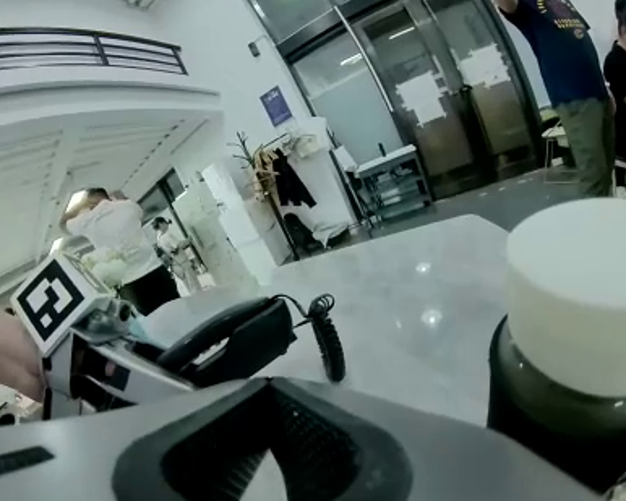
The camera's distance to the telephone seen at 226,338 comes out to 0.7 feet.
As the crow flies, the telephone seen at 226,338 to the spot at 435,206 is 10.2 feet.
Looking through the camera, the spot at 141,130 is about 8.3 feet away.
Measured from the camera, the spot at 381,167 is 8.7 feet away.
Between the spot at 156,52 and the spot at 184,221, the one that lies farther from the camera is the spot at 184,221.
